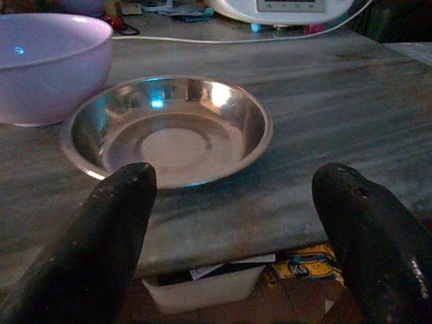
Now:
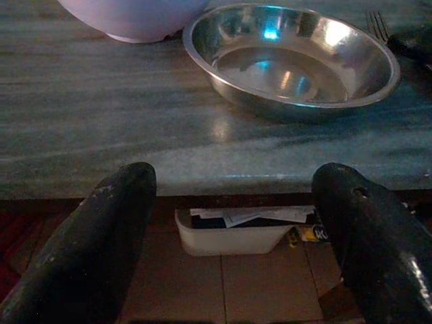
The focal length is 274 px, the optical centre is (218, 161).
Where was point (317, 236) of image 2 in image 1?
[293, 272]
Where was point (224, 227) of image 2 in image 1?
[192, 279]
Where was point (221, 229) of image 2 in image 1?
[191, 281]
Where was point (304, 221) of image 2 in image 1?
[273, 260]
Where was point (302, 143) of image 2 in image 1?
[182, 216]
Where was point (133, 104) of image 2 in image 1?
[15, 197]
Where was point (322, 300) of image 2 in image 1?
out of view
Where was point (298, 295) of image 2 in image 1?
out of view
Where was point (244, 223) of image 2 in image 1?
[214, 271]
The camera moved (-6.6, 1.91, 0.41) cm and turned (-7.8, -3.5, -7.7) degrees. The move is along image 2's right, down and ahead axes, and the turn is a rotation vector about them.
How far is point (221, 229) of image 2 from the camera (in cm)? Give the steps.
In image 1: (191, 281)
Lens distortion: small
Corrected for the turn = (191, 281) rotated by (7.8, 3.5, 7.7) degrees = (196, 235)
Parallax in x = 196 - 221 = -25 px
Pixels from centre = 196 - 218 = -22 px
Depth = (focal length · move right - pixels from centre · move ahead) / parallax = (274 · (-6.6) - (-22) · 0.41) / (-25) = (-1808.4 - (-9.02)) / (-25) = -1799.38 / (-25) = 72.0 cm
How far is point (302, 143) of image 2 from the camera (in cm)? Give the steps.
In image 1: (182, 216)
Lens distortion: small
Corrected for the turn = (182, 216) rotated by (7.8, 3.5, 7.7) degrees = (195, 174)
Parallax in x = 195 - 302 = -107 px
Pixels from centre = 195 - 218 = -23 px
Depth = (focal length · move right - pixels from centre · move ahead) / parallax = (274 · (-6.6) - (-23) · 0.41) / (-107) = (-1808.4 - (-9.43)) / (-107) = -1798.97 / (-107) = 16.8 cm
